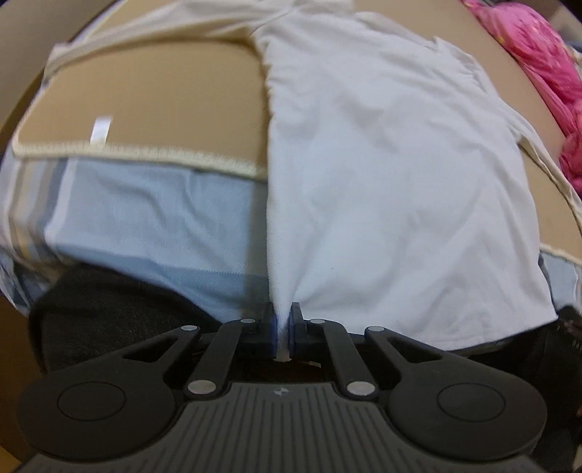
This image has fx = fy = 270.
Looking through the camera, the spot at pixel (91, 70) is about 0.261m away.
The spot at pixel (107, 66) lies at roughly 0.267m from the camera.
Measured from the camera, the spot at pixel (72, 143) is 0.238m away.
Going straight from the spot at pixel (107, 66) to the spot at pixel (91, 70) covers 0.029m.
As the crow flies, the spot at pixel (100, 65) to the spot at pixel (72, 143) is 0.155m.
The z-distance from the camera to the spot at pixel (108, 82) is 0.261m.
